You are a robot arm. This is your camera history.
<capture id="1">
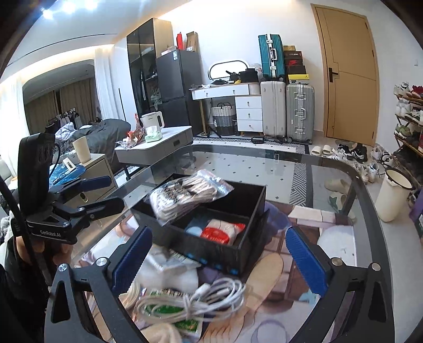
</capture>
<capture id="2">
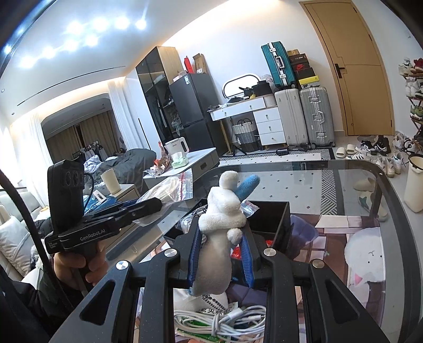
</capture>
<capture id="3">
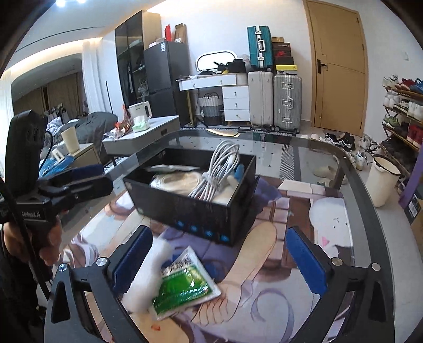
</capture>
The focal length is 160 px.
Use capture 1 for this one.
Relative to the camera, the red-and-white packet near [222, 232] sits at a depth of 22.4 centimeters.
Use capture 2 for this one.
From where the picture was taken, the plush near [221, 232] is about 10.5 centimeters away.
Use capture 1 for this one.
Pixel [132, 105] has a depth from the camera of 268.8 centimeters.
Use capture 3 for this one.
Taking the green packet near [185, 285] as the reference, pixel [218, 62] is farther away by 177.7 centimeters.
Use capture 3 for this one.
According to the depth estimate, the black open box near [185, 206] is 18.5 centimeters from the camera.
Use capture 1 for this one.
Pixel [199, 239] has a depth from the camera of 17.3 centimeters.
